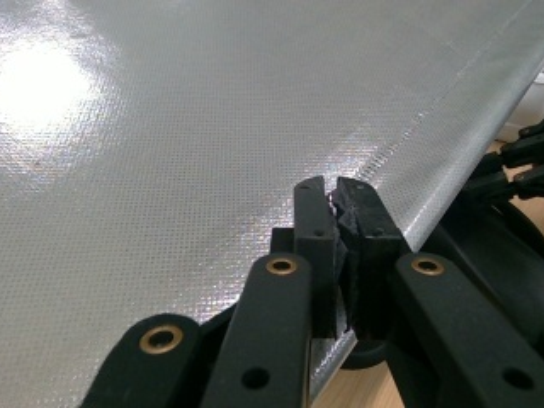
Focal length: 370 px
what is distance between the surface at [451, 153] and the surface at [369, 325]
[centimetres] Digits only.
7.4
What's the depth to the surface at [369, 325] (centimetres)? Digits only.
8.1
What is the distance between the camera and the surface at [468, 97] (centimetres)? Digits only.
15.2
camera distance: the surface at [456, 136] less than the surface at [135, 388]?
No.
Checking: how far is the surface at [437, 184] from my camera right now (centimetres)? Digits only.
11.2
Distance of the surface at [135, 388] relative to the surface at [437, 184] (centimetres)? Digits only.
9.9
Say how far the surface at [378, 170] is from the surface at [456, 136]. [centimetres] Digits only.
3.4
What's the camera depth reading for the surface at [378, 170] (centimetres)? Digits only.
12.6
